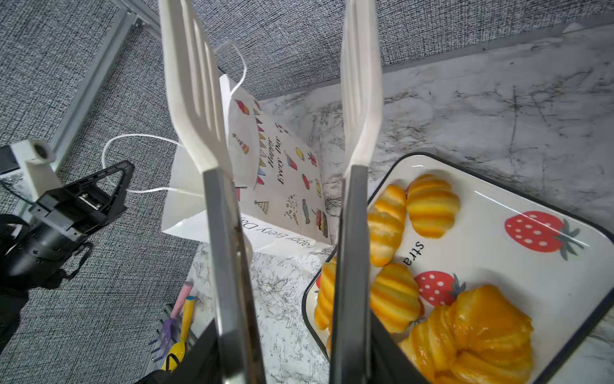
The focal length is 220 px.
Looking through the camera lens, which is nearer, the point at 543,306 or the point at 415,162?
the point at 543,306

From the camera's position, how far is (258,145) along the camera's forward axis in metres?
0.309

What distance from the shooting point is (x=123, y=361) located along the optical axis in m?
0.642

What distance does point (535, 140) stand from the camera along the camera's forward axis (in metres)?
0.297

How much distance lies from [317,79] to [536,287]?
0.591m

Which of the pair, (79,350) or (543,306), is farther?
(79,350)

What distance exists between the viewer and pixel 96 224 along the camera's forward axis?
310 millimetres

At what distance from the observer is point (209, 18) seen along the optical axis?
567 millimetres

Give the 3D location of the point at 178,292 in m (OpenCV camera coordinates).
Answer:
(-0.414, 0.351, 0.746)

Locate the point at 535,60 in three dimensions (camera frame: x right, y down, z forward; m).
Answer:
(0.363, -0.177, 0.328)

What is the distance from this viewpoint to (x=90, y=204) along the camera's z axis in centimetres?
30.3

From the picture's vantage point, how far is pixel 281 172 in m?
0.338

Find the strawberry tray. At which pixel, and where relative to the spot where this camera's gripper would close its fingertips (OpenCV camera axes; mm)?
[498,205], offset (277, -23, 201)

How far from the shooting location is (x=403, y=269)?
1.059ft

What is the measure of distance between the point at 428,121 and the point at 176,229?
17.49 inches

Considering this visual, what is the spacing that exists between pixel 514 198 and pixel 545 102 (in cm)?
14.5

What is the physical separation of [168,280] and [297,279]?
52.0 centimetres

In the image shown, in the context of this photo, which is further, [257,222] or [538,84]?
[538,84]
